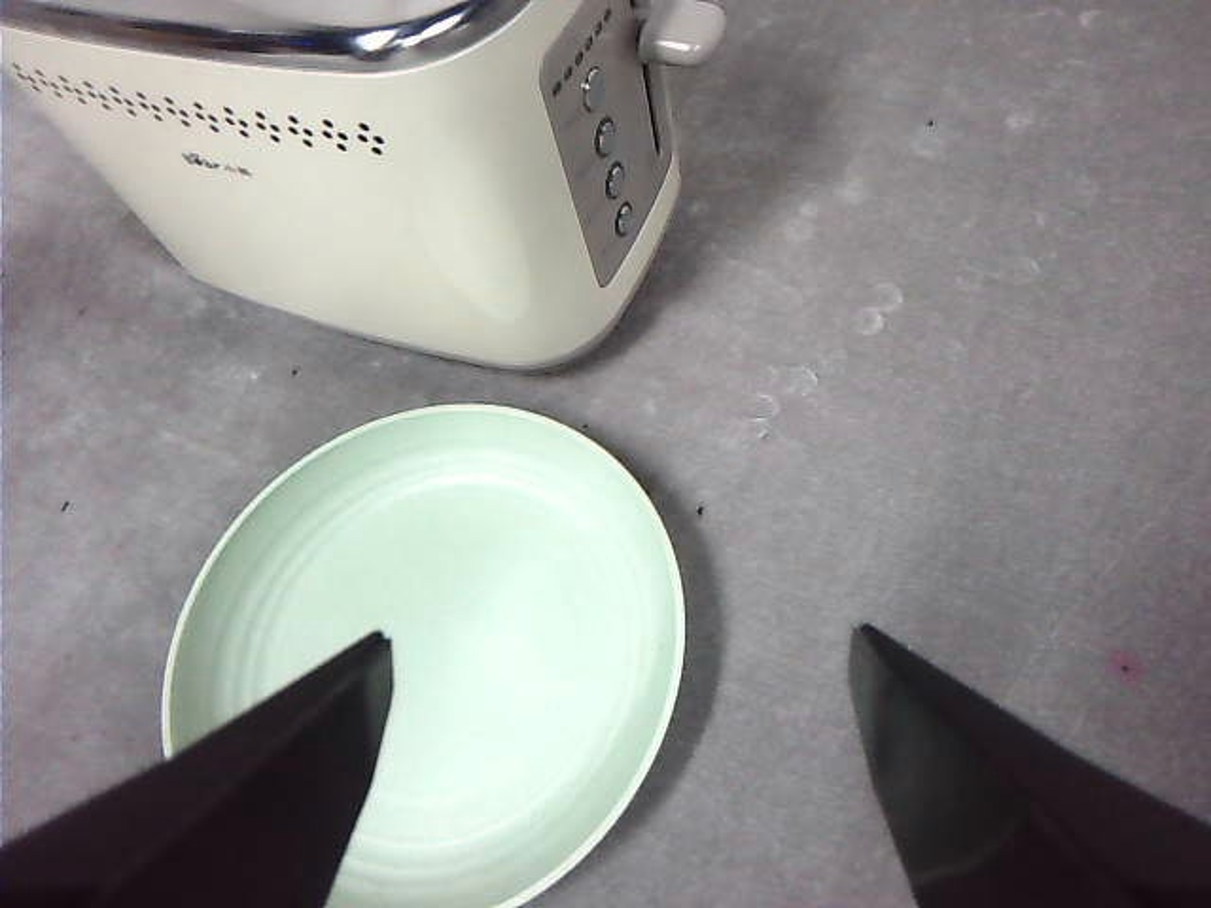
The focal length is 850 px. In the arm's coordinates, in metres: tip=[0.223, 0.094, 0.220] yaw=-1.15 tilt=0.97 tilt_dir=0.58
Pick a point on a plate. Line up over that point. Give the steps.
Plate: at (477, 534)
Where the gripper would land: (747, 864)
Gap right in the image: about -0.103 m
Gap up in the image: about 0.126 m
Image right, in the arm's axes = (cos(yaw), sin(yaw)) = (cos(-1.15), sin(-1.15)) = (0.408, -0.913)
Image up, in the arm's axes = (-sin(yaw), cos(yaw)) = (0.913, 0.408)
Move = gap right * image right + gap up * image up = -0.103 * (0.408, -0.913) + 0.126 * (0.913, 0.408) = (0.073, 0.145) m
Goal = tip + move = (0.223, 0.094) + (0.073, 0.145) = (0.296, 0.239) m
Length of the move = sqrt(0.073^2 + 0.145^2) = 0.162 m
Lined up already (within 0.02 m)? 0.162 >= 0.02, so no
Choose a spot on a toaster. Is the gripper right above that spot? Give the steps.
Toaster: at (443, 178)
Where the gripper would land: (747, 864)
Gap right in the image: about -0.074 m
Gap up in the image: about 0.189 m
Image right, in the arm's axes = (cos(yaw), sin(yaw)) = (cos(-1.15), sin(-1.15)) = (0.408, -0.913)
Image up, in the arm's axes = (-sin(yaw), cos(yaw)) = (0.913, 0.408)
Move = gap right * image right + gap up * image up = -0.074 * (0.408, -0.913) + 0.189 * (0.913, 0.408) = (0.142, 0.145) m
Goal = tip + move = (0.223, 0.094) + (0.142, 0.145) = (0.365, 0.239) m
Length of the move = sqrt(0.142^2 + 0.145^2) = 0.203 m
Lined up (within 0.02 m)? 0.203 >= 0.02, so no
